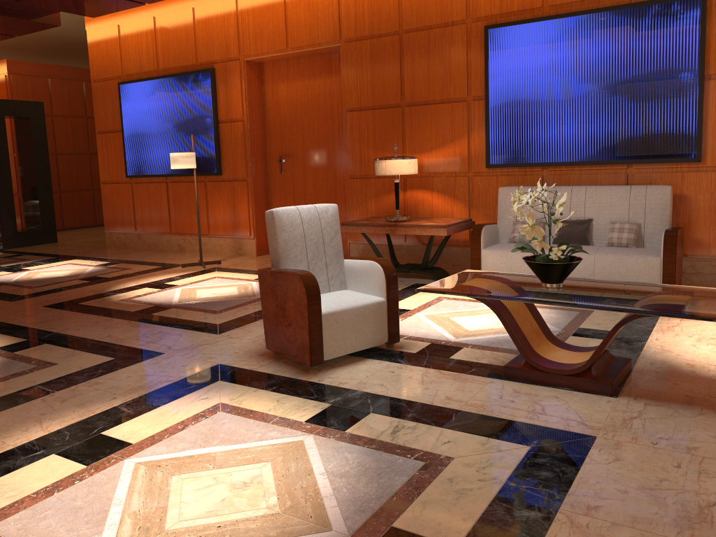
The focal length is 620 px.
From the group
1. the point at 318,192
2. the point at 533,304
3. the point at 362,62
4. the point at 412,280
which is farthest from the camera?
the point at 318,192

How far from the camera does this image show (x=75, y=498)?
2386 millimetres

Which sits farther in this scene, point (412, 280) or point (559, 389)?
point (412, 280)

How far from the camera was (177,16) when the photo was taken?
870 cm

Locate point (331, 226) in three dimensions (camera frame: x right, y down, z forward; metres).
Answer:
(-0.19, -0.12, 4.27)

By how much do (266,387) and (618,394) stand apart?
1895mm

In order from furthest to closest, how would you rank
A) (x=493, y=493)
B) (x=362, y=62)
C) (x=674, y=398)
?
(x=362, y=62), (x=674, y=398), (x=493, y=493)

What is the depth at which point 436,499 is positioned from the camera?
2286mm

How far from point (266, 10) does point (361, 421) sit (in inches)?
248

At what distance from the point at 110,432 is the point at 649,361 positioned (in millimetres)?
3024

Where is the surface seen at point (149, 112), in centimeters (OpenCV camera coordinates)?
(-309, -195, 918)

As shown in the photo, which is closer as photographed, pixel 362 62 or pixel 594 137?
pixel 594 137

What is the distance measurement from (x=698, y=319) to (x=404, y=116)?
15.5 ft

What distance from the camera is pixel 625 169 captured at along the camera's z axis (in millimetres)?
5907

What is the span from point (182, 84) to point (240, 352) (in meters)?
5.72

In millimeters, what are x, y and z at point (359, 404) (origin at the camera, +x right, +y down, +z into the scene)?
(5, 832, 3208)

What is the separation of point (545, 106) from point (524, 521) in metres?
4.81

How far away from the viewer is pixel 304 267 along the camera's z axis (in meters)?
4.10

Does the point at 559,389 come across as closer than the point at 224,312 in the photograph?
Yes

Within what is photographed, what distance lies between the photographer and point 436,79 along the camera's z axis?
6.78m

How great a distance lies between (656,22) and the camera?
5.54 m

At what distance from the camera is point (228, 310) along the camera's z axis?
17.7 ft

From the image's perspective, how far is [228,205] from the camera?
8651mm
